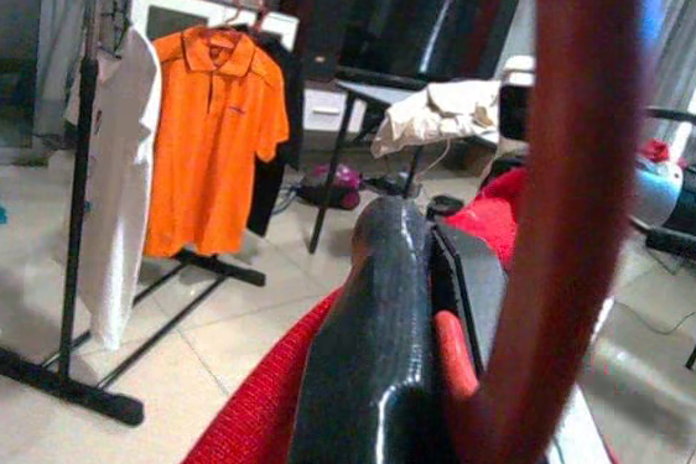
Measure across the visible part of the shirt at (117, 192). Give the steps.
Real size: about 64.0 cm
Edges: (104, 345), (133, 28)
Size in the image = sqrt((133 - 104)^2 + (345 - 28)^2) = 318 px
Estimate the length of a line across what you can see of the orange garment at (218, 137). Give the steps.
Real size: about 62.3 cm
Edges: (213, 252), (223, 30)
Size in the image = sqrt((223 - 213)^2 + (252 - 30)^2) = 222 px
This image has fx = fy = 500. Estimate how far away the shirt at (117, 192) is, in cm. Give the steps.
Depth = focal length * real size / size in the image = 500 * 64.0 / 318 = 100.6 cm
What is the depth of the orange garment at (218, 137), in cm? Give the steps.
Depth = focal length * real size / size in the image = 500 * 62.3 / 222 = 140.3 cm
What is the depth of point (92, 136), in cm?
99.1
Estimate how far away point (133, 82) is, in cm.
92.8
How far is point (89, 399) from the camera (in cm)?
101.6
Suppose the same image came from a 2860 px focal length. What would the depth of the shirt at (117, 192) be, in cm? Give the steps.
Depth = focal length * real size / size in the image = 2860 * 64.0 / 318 = 575.6 cm
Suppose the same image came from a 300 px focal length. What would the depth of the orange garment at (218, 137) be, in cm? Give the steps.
Depth = focal length * real size / size in the image = 300 * 62.3 / 222 = 84.2 cm
